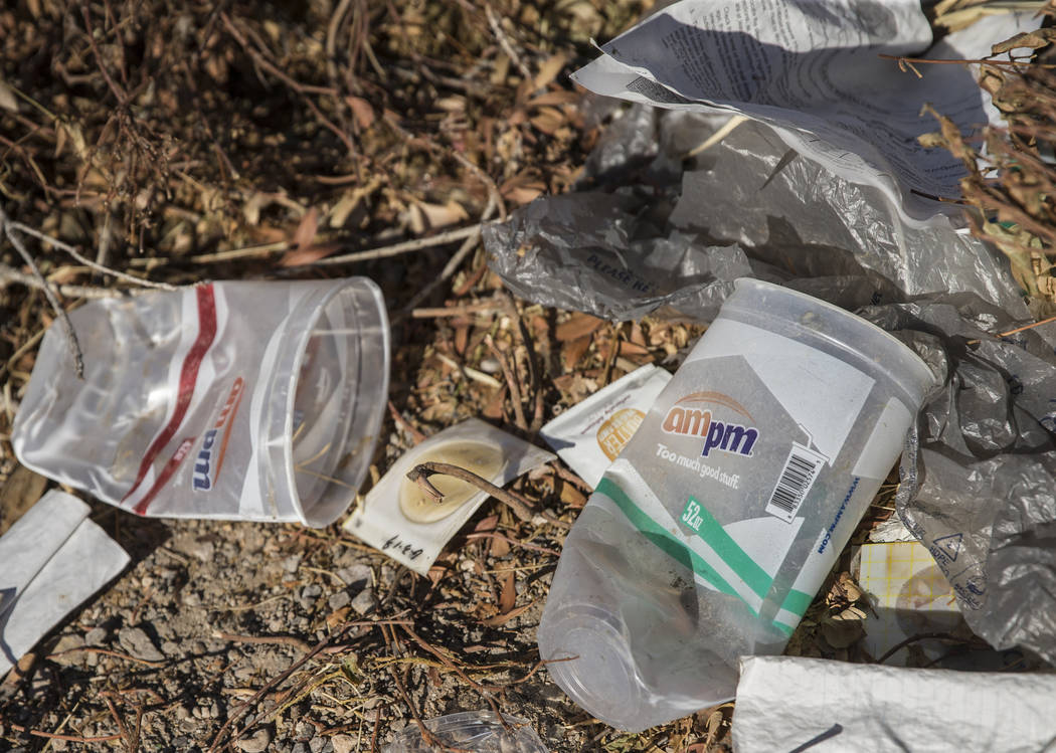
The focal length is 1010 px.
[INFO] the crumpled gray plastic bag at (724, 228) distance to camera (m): 0.481
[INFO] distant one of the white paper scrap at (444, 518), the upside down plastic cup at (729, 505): white paper scrap
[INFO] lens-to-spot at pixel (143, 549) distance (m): 0.514
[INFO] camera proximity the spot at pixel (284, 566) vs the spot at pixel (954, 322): spot at pixel (954, 322)
